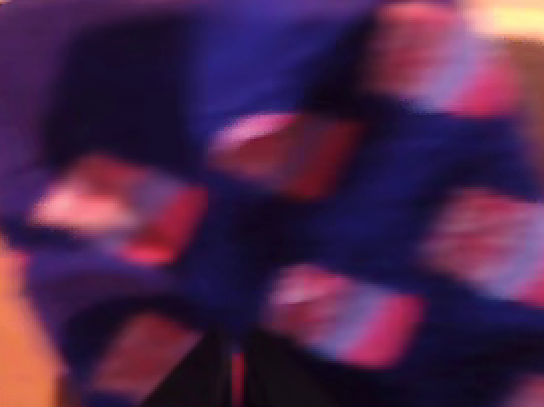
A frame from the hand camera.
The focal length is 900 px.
what is distance of the spot at x=276, y=139 to the camera
(in mm)
Answer: ~137 mm
Which sits in front relative to the camera, the spot at x=257, y=404 or the spot at x=241, y=151?
Answer: the spot at x=257, y=404
How far does the spot at x=247, y=360 lie from the point of view of this shot (mm)?
Answer: ~119 mm
From the camera, how far is the spot at x=32, y=376 (mm)?
Answer: ~171 mm
Which is further off, the spot at x=543, y=132 or the spot at x=265, y=352?
Answer: the spot at x=543, y=132
